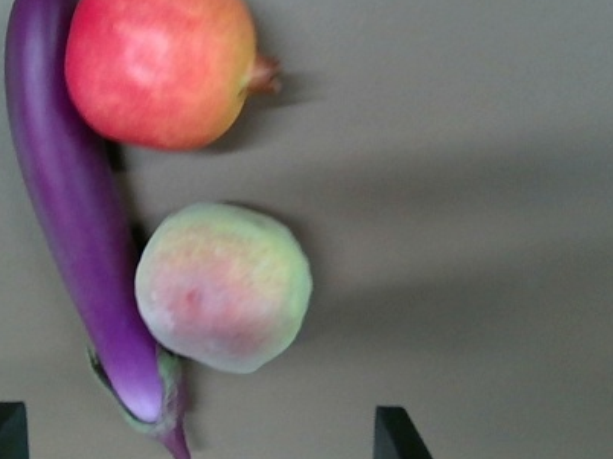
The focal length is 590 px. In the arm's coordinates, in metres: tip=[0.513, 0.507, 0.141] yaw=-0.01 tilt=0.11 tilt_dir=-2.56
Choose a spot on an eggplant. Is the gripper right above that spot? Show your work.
Eggplant: pixel (63, 157)
Going straight down, the gripper lands at: (235, 315)
Offset right in the image: about -0.080 m
Offset up in the image: about 0.062 m
Image right, in the arm's axes = (cos(yaw), sin(yaw)) = (cos(-0.01), sin(-0.01)) = (1.000, -0.010)
Image up, in the arm's axes = (-sin(yaw), cos(yaw)) = (0.010, 1.000)
Move = offset right * image right + offset up * image up = -0.080 * (1.000, -0.010) + 0.062 * (0.010, 1.000) = (-0.079, 0.063) m
New position = tip + move = (0.513, 0.507) + (-0.079, 0.063) = (0.434, 0.570) m
Distance to move = sqrt((-0.079)^2 + 0.063^2) = 0.101 m
Lined up (within 0.02 m)? 0.101 >= 0.02, so no
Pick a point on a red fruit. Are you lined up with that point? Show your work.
Red fruit: pixel (165, 66)
Going straight down, the gripper lands at: (235, 315)
Offset right in the image: about -0.024 m
Offset up in the image: about 0.100 m
Image right, in the arm's axes = (cos(yaw), sin(yaw)) = (cos(-0.01), sin(-0.01)) = (1.000, -0.010)
Image up, in the arm's axes = (-sin(yaw), cos(yaw)) = (0.010, 1.000)
Move = offset right * image right + offset up * image up = -0.024 * (1.000, -0.010) + 0.100 * (0.010, 1.000) = (-0.023, 0.100) m
New position = tip + move = (0.513, 0.507) + (-0.023, 0.100) = (0.490, 0.607) m
Distance to move = sqrt((-0.023)^2 + 0.100^2) = 0.103 m
Lined up (within 0.02 m)? 0.103 >= 0.02, so no
